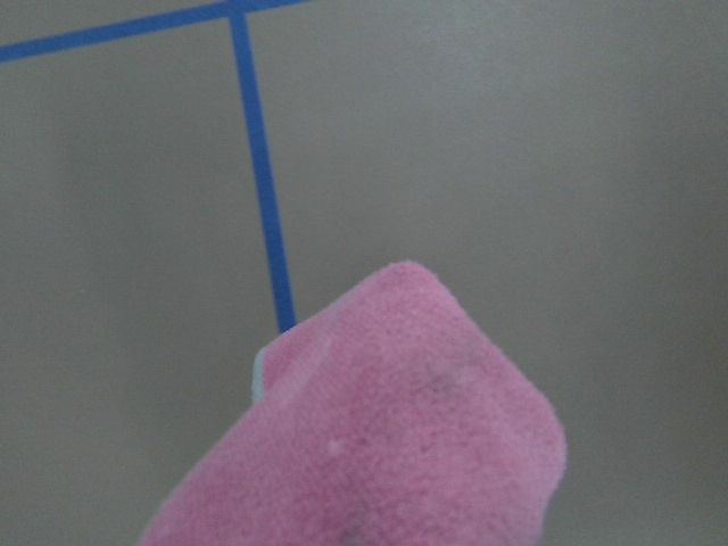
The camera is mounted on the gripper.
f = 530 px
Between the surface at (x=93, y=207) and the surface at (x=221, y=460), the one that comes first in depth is the surface at (x=221, y=460).
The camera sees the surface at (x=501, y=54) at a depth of 11.4 inches.
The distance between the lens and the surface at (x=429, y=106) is 11.4 inches.
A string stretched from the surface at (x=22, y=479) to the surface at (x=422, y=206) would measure 10.2 inches.
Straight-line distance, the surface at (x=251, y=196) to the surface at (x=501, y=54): 6.2 inches.
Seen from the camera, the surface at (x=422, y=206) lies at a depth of 11.2 inches.
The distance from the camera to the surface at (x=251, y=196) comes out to 11.4 inches.
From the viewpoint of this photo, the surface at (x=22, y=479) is 11.0 inches away.
